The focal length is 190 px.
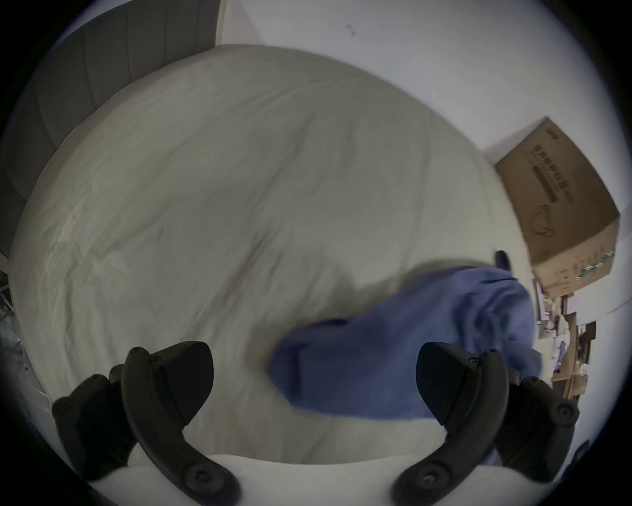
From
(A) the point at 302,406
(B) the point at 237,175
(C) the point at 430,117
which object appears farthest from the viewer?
(C) the point at 430,117

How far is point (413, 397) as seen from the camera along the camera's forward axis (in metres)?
0.110

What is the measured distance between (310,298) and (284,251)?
0.130 ft

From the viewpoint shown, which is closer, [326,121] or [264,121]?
[264,121]

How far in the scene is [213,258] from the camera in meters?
0.123

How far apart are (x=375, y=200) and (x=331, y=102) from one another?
8.78 inches

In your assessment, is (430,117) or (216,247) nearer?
(216,247)

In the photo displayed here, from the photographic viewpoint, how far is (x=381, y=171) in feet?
0.680

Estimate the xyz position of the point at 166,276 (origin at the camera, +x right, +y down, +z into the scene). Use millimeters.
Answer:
(-109, 16, 108)

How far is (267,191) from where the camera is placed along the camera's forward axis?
154 mm

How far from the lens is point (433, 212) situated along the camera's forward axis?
0.210m

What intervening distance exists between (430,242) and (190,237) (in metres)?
0.234

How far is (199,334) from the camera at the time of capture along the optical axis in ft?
0.335

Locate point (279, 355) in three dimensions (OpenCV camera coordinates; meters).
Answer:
(-0.024, 0.066, 0.109)

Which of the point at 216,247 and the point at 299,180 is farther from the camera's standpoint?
the point at 299,180

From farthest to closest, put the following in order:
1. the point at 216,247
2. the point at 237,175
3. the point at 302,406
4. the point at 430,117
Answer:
1. the point at 430,117
2. the point at 237,175
3. the point at 216,247
4. the point at 302,406

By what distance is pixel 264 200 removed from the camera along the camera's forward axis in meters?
0.150

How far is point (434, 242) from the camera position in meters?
0.189

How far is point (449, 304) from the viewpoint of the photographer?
0.507 feet

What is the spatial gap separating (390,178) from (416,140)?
18.7 centimetres

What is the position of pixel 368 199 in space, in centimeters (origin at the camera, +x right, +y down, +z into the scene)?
(5.3, -5.6, 18.1)

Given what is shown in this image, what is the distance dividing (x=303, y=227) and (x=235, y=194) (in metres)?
0.066

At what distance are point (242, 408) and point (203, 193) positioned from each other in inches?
6.68
